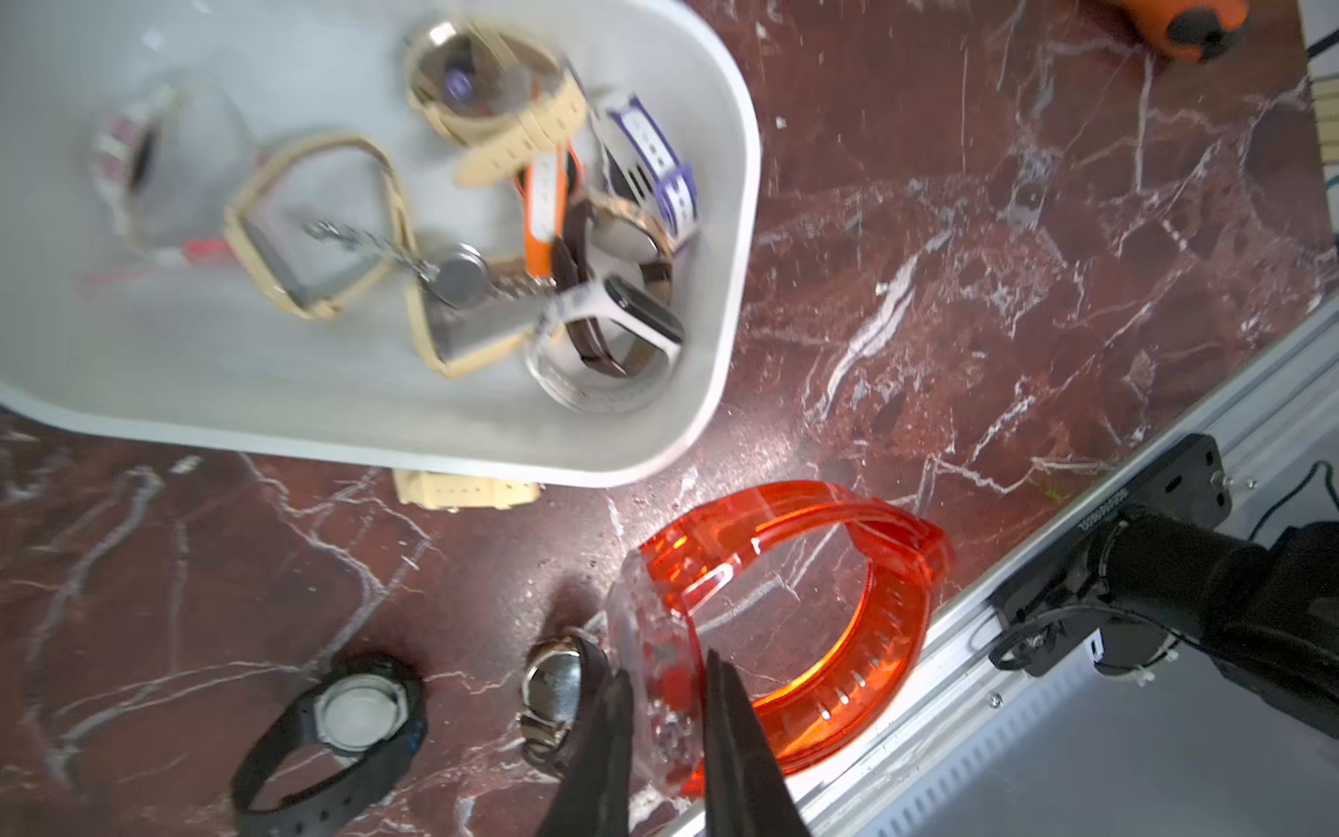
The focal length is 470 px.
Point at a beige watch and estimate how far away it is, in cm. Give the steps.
Location: (504, 137)
Edge pixels: (432, 126), (554, 54)
Span in pixels = √((554 − 432)² + (126 − 54)²) = 142 px
Real span ≈ 5.4 cm
Depth = focal length × real span ÷ span in pixels = 470 × 5.4 ÷ 142 = 17.9 cm
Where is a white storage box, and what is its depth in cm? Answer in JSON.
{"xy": [164, 356], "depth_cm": 18.6}
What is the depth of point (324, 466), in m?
0.217
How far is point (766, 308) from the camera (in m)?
0.255
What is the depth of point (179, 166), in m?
0.176
